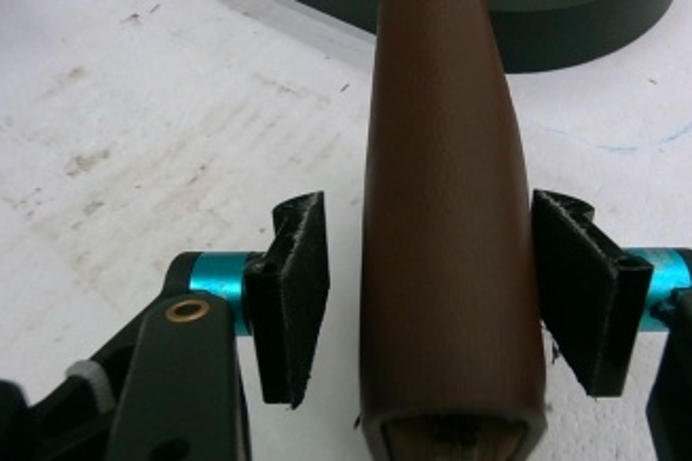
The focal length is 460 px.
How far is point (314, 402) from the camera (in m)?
0.14
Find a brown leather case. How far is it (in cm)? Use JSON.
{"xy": [451, 352], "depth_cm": 7.5}
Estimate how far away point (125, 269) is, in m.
0.18
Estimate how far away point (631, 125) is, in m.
0.18
